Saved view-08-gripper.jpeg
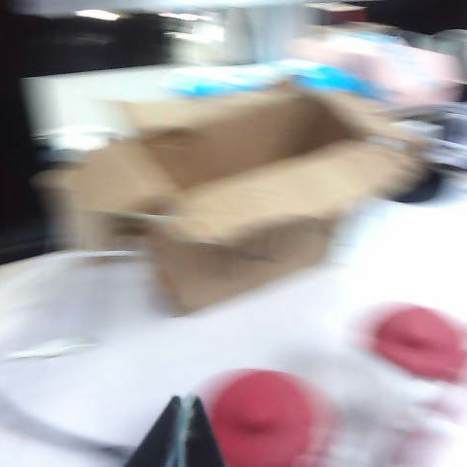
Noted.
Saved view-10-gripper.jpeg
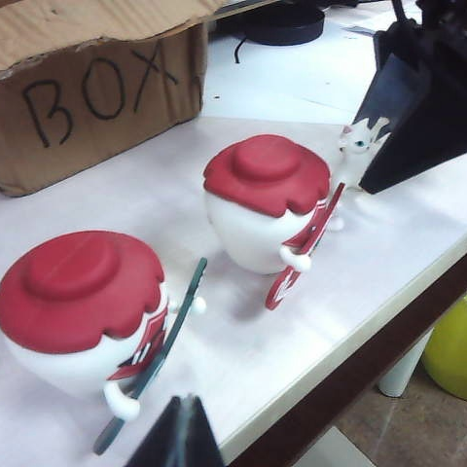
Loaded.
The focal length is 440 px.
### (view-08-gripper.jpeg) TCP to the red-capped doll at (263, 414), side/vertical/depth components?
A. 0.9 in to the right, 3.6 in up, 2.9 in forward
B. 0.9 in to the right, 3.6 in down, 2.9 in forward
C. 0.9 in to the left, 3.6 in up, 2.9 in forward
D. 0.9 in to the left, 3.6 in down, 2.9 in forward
B

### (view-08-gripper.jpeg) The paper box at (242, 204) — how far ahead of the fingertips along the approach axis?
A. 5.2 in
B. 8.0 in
B

